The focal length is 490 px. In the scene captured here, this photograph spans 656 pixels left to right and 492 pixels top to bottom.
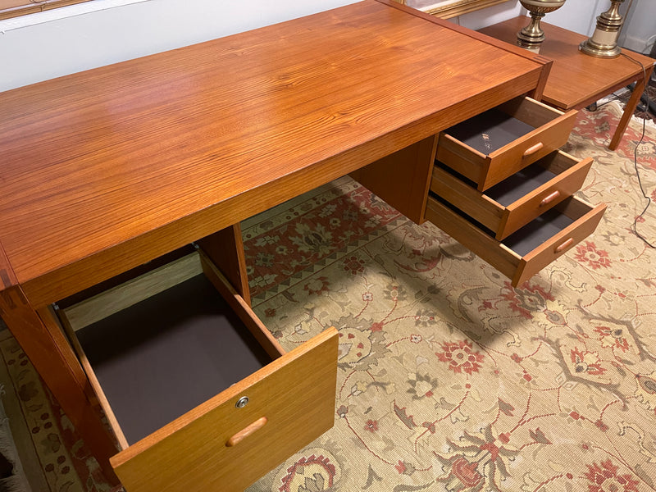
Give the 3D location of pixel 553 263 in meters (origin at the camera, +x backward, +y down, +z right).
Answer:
(-1.66, 0.06, 0.76)

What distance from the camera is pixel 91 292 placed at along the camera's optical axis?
44.4 inches

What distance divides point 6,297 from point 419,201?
102 centimetres

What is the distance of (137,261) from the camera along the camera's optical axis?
802 mm

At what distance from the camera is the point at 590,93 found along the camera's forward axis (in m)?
1.69

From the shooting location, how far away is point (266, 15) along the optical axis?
1.45 m

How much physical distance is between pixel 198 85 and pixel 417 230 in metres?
0.94

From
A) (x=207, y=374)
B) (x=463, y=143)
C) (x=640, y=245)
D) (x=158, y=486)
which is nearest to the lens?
(x=158, y=486)

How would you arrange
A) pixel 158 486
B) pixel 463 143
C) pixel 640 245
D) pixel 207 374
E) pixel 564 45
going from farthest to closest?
pixel 564 45 > pixel 640 245 > pixel 463 143 > pixel 207 374 > pixel 158 486

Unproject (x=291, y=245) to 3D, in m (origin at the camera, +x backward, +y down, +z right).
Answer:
(-1.70, 0.00, -0.13)

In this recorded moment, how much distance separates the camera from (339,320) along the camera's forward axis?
1473 millimetres

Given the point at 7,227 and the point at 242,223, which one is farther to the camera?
the point at 242,223

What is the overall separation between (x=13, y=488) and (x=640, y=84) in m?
2.39

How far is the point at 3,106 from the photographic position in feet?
3.45

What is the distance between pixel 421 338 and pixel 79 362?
89 cm

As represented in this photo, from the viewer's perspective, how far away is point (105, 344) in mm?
1049

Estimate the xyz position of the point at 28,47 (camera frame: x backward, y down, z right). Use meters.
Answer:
(-1.10, -0.44, -0.67)

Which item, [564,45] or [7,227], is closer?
[7,227]

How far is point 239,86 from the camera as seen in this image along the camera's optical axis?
1138 mm

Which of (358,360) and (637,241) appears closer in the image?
(358,360)

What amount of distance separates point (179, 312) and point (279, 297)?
465mm

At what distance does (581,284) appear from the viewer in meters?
1.59

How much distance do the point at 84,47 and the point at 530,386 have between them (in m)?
1.41
